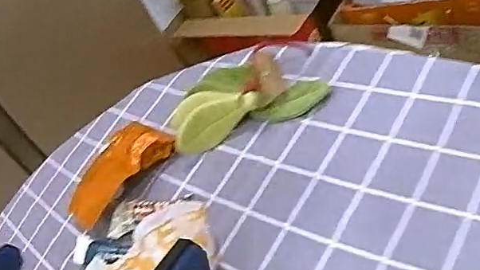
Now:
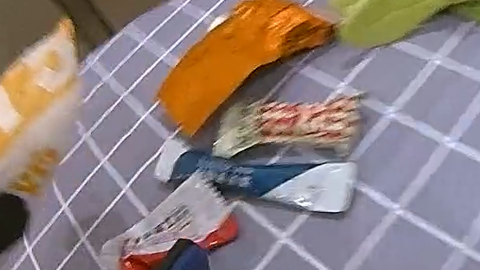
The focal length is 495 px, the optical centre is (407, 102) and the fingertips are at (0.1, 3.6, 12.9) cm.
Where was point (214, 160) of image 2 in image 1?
[107, 245]
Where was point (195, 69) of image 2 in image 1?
[91, 184]
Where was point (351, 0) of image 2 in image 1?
[180, 121]
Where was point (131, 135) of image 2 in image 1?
[58, 237]
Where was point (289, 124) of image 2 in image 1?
[152, 215]
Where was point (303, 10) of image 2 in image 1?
[157, 132]
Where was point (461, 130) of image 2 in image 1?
[254, 202]
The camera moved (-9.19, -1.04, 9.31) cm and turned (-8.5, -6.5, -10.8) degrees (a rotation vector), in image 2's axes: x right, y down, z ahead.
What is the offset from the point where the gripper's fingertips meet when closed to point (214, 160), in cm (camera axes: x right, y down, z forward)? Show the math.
Same point in image 1: (107, 245)
Lens distortion: too large to triangulate
Depth by eye ≈ 22.4 cm
Right of the camera ≈ -9.3 cm
Down from the camera ≈ 2.8 cm
From the fingertips = (right, down, depth) − fingertips = (-9.3, 2.8, 22.4) − (0.1, 3.6, 12.9) = (-9.4, -0.8, 9.5) cm
Would the fingertips close on that exact spot? no
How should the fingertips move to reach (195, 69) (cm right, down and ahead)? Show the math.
Same point in image 1: (91, 184)
Lens distortion: too large to triangulate
Depth by eye ≈ 24.5 cm
Right of the camera ≈ -11.2 cm
Down from the camera ≈ -1.7 cm
From the fingertips = (right, down, depth) − fingertips = (-11.2, -1.7, 24.5) − (0.1, 3.6, 12.9) = (-11.3, -5.3, 11.6) cm
Would the fingertips close on that exact spot? no
